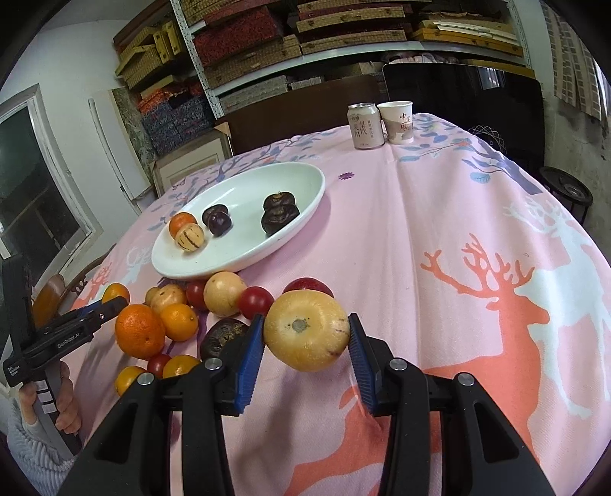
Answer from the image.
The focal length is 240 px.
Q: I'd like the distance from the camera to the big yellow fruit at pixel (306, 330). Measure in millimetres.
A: ~99 millimeters
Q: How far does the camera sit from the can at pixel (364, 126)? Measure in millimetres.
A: ~386 millimeters
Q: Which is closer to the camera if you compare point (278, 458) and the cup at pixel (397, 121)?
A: Point (278, 458)
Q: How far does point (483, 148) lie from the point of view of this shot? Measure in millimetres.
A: ~290 millimeters
